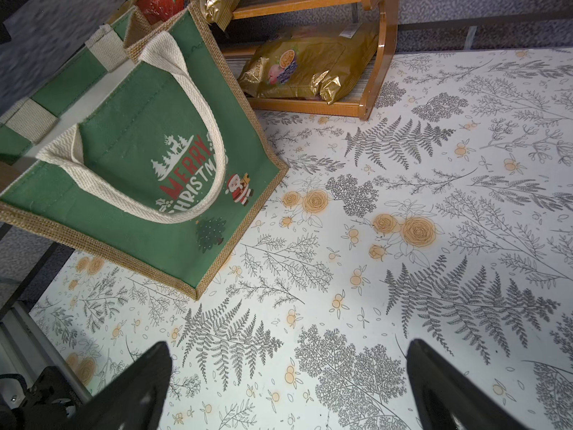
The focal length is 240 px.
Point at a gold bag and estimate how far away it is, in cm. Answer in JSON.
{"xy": [310, 63], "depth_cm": 43.2}
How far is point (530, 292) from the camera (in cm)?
24.6
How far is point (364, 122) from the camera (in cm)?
41.2
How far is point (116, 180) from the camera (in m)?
0.230
